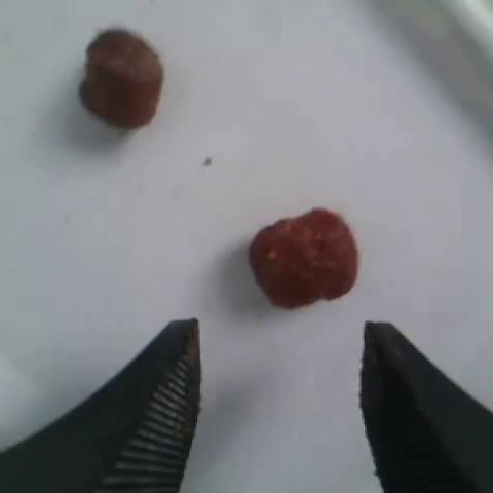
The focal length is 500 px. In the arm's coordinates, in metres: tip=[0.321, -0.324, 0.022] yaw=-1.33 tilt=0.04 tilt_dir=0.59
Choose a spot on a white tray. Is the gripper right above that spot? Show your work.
White tray: at (95, 238)
Going straight down, the gripper lands at: (286, 319)
Offset right in the picture ≈ -0.056 m
Offset up in the picture ≈ 0.017 m
Picture right, in the arm's axes = (cos(yaw), sin(yaw)) = (cos(-1.33), sin(-1.33)) = (0.238, -0.971)
Picture up, in the arm's axes = (-sin(yaw), cos(yaw)) = (0.971, 0.238)
Move = offset right * picture right + offset up * picture up = -0.056 * (0.238, -0.971) + 0.017 * (0.971, 0.238) = (0.003, 0.058) m
Goal = tip + move = (0.321, -0.324) + (0.003, 0.058) = (0.324, -0.266) m
Distance to move = sqrt(0.003^2 + 0.058^2) = 0.058 m
Lined up (within 0.02 m)? 0.058 >= 0.02, so no
